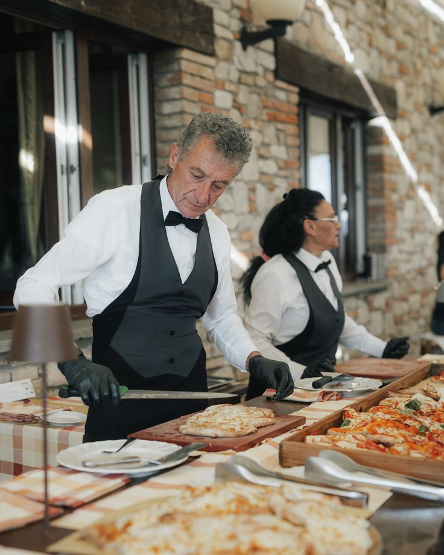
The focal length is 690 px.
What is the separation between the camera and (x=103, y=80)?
14.8 feet

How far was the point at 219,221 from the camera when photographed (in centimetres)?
257

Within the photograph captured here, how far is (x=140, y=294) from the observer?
2225 mm

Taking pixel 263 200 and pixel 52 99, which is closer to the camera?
pixel 52 99

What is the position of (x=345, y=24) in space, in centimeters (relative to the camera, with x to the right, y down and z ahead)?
(114, -233, 634)

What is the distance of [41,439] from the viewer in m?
2.44

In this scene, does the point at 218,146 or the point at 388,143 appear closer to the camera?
the point at 218,146

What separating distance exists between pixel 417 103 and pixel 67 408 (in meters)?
6.45

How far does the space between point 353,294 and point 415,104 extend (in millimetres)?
2918

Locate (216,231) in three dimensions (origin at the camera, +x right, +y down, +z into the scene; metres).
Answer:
(-0.02, -0.17, 2.53)

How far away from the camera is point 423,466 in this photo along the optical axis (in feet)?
4.60

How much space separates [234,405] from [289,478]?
66 centimetres

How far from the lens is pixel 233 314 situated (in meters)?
2.58

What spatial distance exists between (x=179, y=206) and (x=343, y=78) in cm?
437

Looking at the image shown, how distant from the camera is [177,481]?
1.44m

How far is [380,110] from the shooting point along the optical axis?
271 inches

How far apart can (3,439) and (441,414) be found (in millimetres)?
1540

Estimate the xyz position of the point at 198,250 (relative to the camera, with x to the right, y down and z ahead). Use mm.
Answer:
(-82, -92, 2365)

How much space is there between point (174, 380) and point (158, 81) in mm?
2451

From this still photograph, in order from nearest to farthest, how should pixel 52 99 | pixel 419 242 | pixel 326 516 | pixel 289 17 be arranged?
pixel 326 516
pixel 52 99
pixel 289 17
pixel 419 242

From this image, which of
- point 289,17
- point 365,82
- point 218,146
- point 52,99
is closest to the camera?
point 218,146

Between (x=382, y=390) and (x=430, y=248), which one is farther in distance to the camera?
(x=430, y=248)

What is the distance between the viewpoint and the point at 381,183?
277 inches
